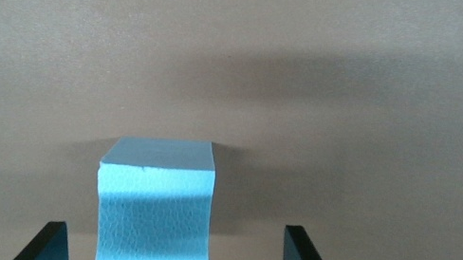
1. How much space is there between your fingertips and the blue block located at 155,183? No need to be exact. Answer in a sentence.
The blue block located at 155,183 sits 3 cm from the gripper's fingertips.
